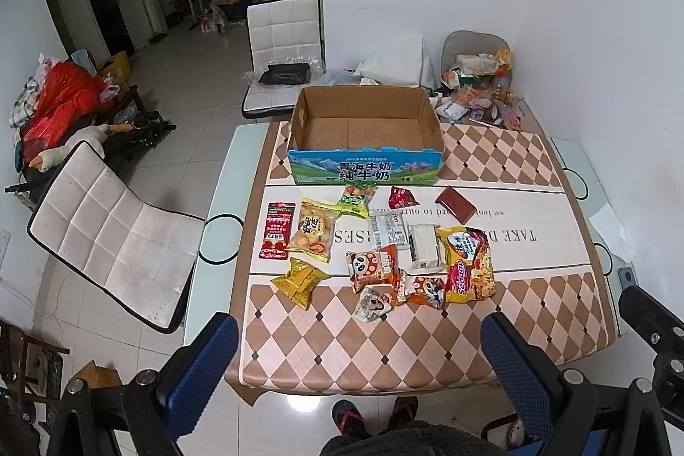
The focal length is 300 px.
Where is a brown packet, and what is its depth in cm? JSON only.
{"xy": [457, 203], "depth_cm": 60.5}
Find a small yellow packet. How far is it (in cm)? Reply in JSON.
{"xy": [300, 281], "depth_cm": 49.9}
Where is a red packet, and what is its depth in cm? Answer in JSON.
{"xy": [276, 229], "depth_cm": 56.5}
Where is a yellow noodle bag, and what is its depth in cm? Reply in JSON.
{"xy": [468, 264], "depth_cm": 53.2}
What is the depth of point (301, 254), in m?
0.542
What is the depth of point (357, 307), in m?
0.497
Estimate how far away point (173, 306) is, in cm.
74.2
